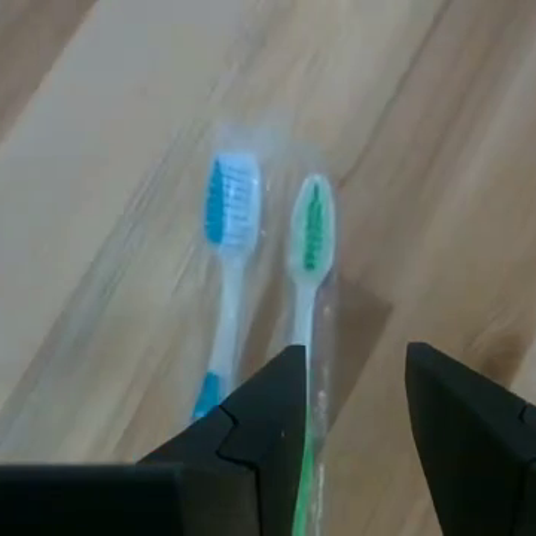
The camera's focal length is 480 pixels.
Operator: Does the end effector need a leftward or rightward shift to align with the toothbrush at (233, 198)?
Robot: left
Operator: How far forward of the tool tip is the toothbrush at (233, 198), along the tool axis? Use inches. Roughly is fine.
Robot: about 2 in
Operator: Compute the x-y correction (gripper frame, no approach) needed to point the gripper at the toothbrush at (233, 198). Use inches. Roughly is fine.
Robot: 1 in to the left, 1 in up
